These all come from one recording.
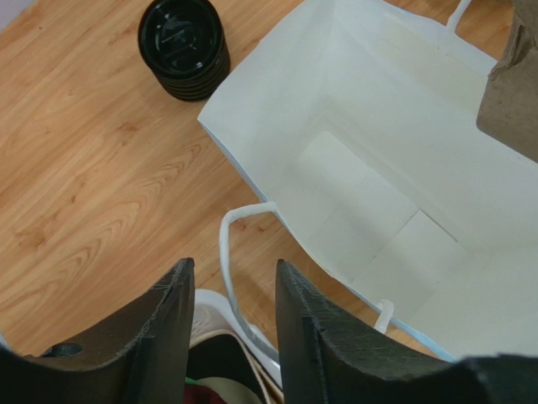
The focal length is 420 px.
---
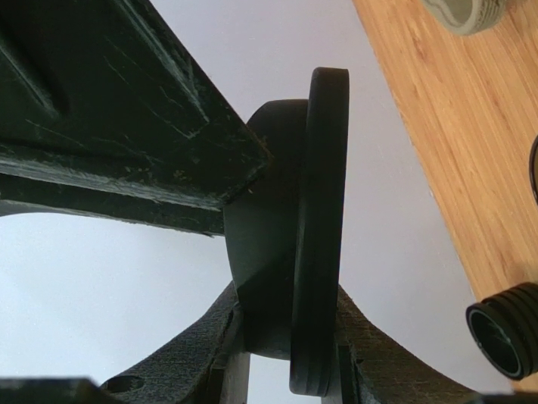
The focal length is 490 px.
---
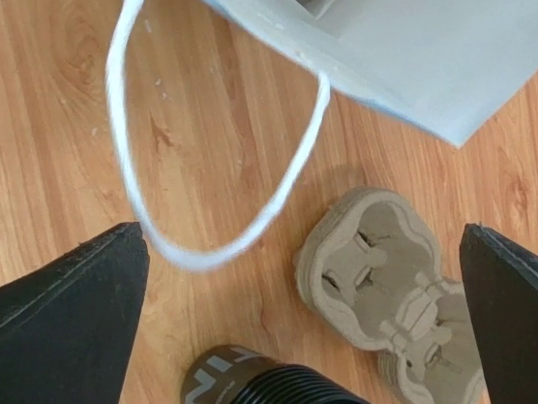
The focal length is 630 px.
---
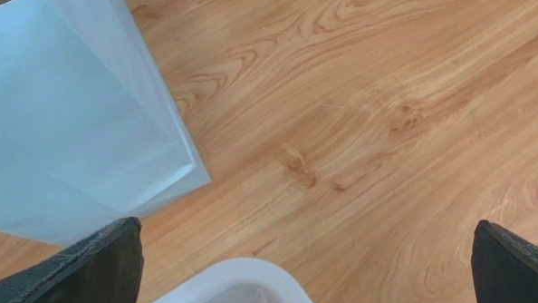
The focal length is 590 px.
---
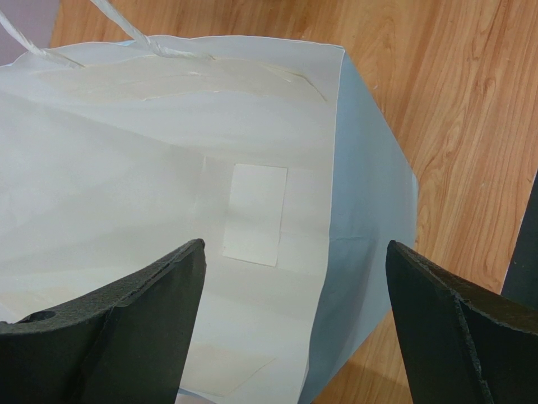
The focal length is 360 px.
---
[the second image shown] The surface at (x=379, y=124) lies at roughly 0.760 m from the camera.
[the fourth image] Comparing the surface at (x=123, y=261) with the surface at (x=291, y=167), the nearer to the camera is the surface at (x=123, y=261).
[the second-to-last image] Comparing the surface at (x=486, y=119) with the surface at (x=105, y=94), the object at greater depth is the surface at (x=486, y=119).
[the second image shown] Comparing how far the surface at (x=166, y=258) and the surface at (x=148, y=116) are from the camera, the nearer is the surface at (x=148, y=116).
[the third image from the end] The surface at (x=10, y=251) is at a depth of 0.395 m.
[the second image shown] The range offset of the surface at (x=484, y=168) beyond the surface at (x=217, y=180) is 0.481 m.
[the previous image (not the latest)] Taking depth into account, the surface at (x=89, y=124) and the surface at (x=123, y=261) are 0.152 m apart.
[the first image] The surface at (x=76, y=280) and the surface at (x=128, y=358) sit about 0.495 m from each other.
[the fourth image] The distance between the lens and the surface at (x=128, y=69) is 0.302 m.
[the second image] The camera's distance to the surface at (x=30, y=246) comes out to 0.706 m.
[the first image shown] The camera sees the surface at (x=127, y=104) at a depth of 0.531 m.
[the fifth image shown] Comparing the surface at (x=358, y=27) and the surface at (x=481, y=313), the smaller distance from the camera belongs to the surface at (x=481, y=313).
